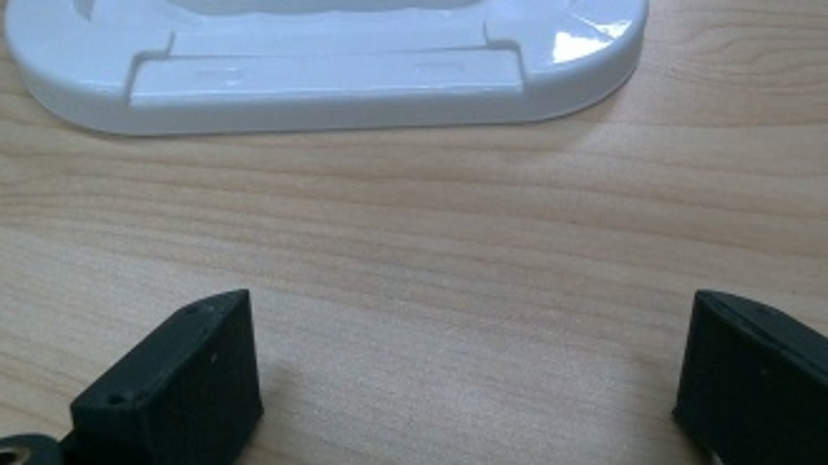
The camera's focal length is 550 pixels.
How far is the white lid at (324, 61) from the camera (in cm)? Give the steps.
True span ≈ 15.1 cm
Edges: (18, 61), (635, 61)
Apparent span = 635 − 18 = 617 px
Distance = focal length × true span ÷ apparent span = 550 × 15.1 ÷ 617 = 13.5 cm
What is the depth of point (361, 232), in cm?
12.1
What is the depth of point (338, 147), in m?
0.13
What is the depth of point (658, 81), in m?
0.14
